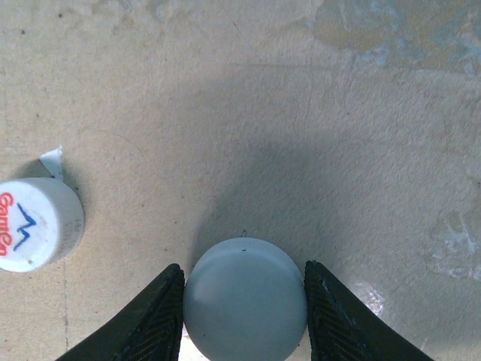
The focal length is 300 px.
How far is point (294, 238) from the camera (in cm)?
10.0
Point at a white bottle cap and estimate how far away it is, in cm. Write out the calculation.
Pixel: (40, 210)
Opposite edges: (42, 177), (42, 265)
Size in the image = 265 - 177 = 88 px
Physical size ≈ 3.0 cm
Depth = focal length × physical size / size in the image = 300 × 3.0 / 88 = 10.2 cm
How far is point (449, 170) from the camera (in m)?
0.10
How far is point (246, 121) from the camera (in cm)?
10.1
